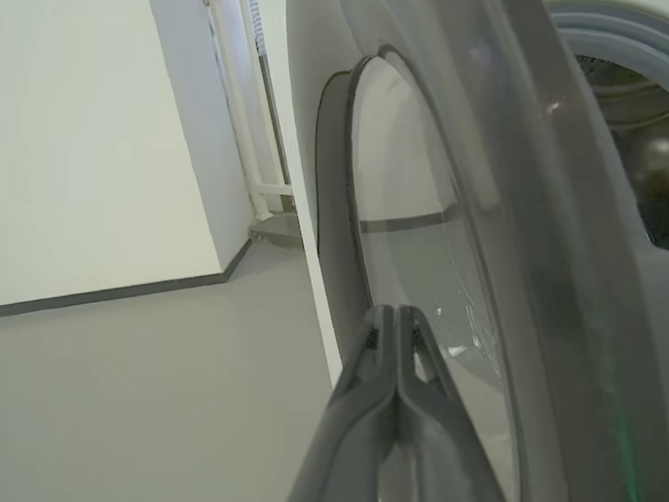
- Give the depth of the surface at [286, 418] relative to the camera. Round it.
- 0.9 m
- Taking 0.9 m as the threshold, is the surface at [246, 146] beyond it from the camera? Answer yes or no.
- Yes
- Work out how far the surface at [3, 164] is from the surface at [137, 144]. Round it.
- 0.5 m
- How far off is the surface at [192, 472] from whoever took this picture? Round it.
- 0.8 m
